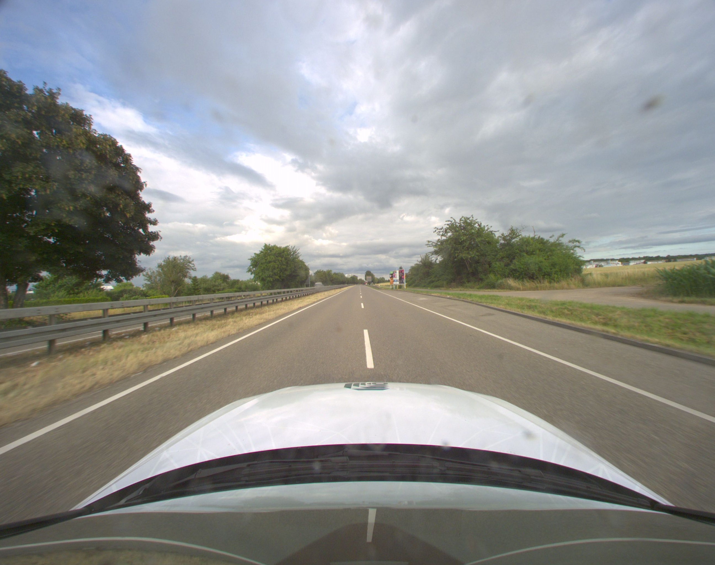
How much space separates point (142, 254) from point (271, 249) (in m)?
40.0

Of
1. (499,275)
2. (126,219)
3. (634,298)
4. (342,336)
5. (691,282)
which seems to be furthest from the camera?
(499,275)

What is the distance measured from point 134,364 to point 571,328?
1067 cm

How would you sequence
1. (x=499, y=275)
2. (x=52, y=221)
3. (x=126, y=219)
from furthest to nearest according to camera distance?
(x=499, y=275) > (x=126, y=219) > (x=52, y=221)

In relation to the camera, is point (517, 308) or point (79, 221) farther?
point (79, 221)

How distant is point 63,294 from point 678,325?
188ft

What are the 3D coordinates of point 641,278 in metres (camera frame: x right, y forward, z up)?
(22.00, 21.11, 0.20)

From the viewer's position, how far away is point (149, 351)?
225 inches

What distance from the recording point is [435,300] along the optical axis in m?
20.8

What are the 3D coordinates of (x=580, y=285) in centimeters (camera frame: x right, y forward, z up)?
(1735, 2126, -37)

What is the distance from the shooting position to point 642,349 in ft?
17.6

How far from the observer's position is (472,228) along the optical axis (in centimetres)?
3552

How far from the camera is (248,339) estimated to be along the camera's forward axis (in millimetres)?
7415

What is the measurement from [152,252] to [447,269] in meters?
44.6

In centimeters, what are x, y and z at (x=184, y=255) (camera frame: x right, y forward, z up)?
(-3215, 4829, 446)

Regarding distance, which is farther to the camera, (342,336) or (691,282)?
(691,282)

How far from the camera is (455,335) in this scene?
24.4 feet

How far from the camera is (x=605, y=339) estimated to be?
6384mm

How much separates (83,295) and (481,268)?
53.6 meters

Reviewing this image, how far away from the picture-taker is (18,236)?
1428 cm

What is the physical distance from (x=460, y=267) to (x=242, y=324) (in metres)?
36.8

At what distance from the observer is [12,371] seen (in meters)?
4.81
